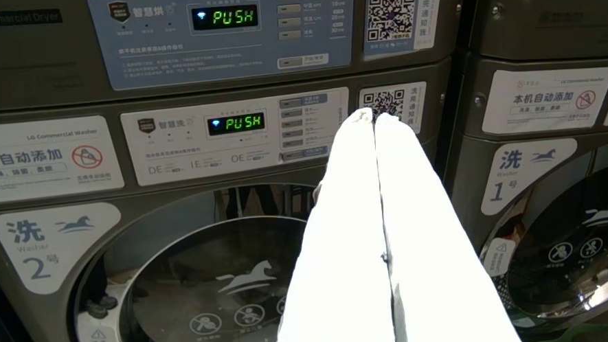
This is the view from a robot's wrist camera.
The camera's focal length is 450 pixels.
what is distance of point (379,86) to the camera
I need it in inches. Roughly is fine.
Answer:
I'd say 24 in.
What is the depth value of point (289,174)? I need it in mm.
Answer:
Roughly 639 mm from the viewpoint.
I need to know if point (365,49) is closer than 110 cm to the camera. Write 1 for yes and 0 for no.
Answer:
1
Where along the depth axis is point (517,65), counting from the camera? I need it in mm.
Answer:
Depth: 614 mm.
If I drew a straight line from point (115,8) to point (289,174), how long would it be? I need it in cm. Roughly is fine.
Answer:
roughly 30 cm
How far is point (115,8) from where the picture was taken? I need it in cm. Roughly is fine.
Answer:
Roughly 46 cm.
